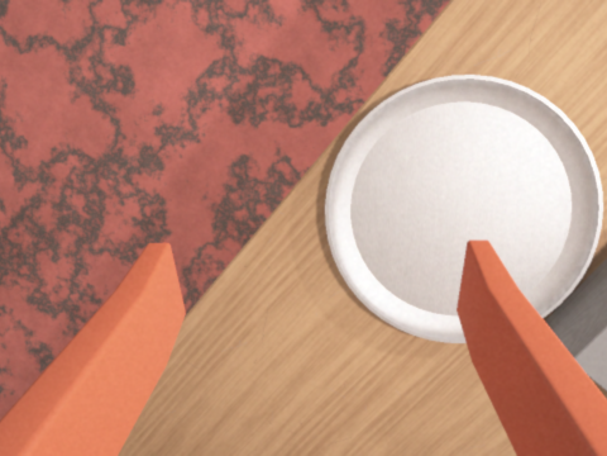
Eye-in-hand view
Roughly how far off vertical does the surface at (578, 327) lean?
0°
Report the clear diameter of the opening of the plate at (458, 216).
21 centimetres
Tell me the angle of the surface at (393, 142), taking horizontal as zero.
0°
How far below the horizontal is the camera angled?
73°
